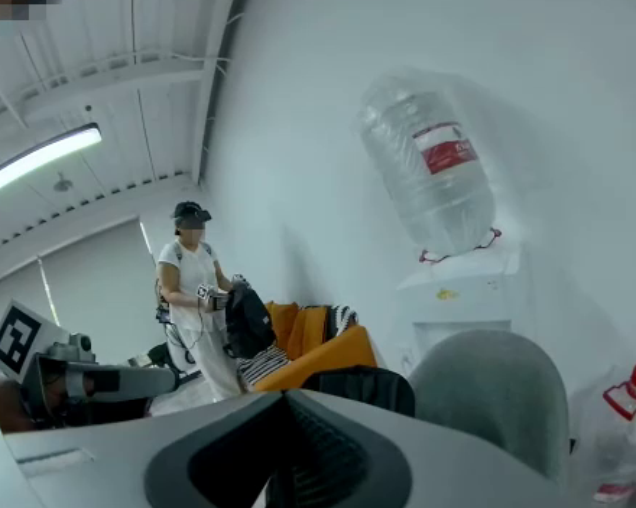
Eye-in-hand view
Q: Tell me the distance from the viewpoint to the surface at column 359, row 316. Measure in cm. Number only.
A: 120.7
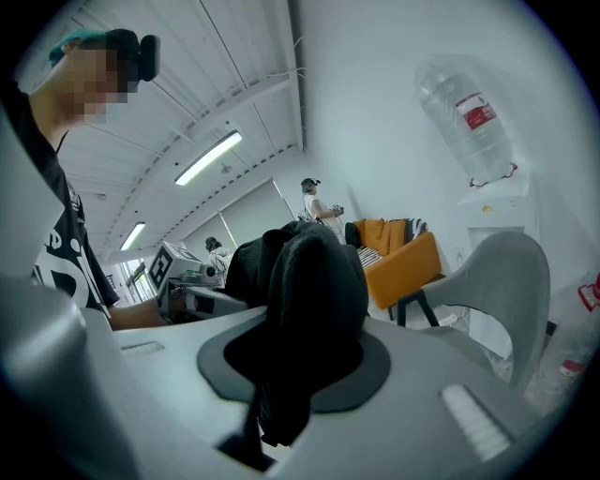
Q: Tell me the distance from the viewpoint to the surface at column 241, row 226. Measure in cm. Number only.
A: 360.2
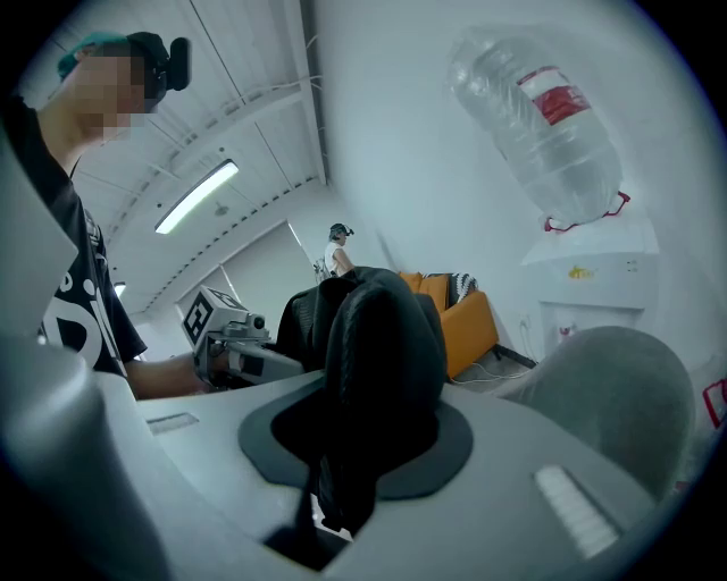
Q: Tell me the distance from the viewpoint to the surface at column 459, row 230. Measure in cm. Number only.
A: 85.6
